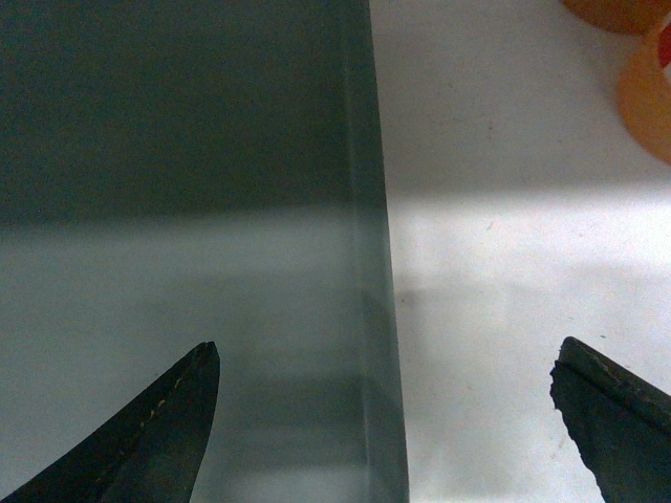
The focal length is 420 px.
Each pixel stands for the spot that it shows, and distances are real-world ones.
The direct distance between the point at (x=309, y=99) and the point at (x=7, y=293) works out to 0.115 m.
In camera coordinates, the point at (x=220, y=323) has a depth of 0.123 m.
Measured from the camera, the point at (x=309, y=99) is 0.147 m away.
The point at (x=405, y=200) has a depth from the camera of 0.141 m.
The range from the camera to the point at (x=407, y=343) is 0.126 m.
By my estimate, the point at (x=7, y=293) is 0.129 m from the camera.
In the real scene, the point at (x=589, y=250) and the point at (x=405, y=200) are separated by 0.061 m, point to point.
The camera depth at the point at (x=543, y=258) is 0.134 m.
